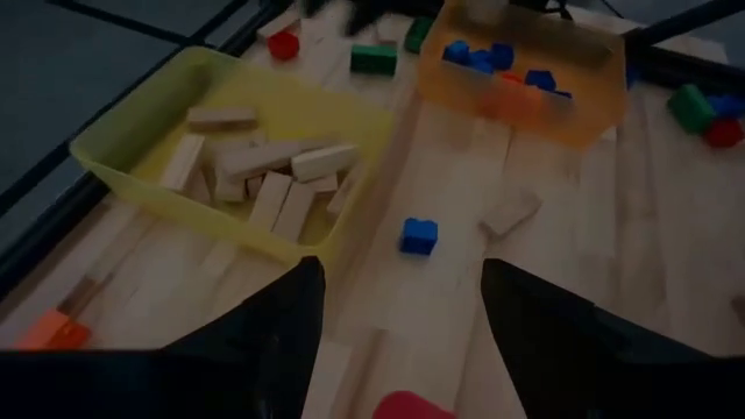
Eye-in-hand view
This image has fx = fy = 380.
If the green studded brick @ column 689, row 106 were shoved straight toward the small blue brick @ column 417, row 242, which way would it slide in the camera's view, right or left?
left
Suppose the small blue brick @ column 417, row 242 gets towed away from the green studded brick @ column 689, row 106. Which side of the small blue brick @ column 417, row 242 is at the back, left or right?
right
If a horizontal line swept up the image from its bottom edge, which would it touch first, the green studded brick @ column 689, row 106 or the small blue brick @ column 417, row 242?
the small blue brick
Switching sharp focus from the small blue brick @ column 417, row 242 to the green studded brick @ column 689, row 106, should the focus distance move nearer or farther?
farther
